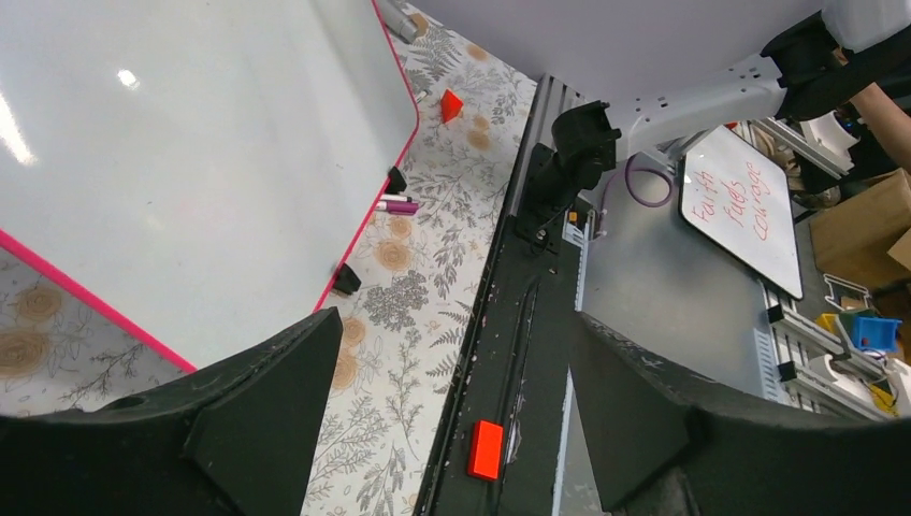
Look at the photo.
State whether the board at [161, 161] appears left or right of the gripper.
Left
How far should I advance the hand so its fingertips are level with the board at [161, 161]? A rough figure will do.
0.16 meters
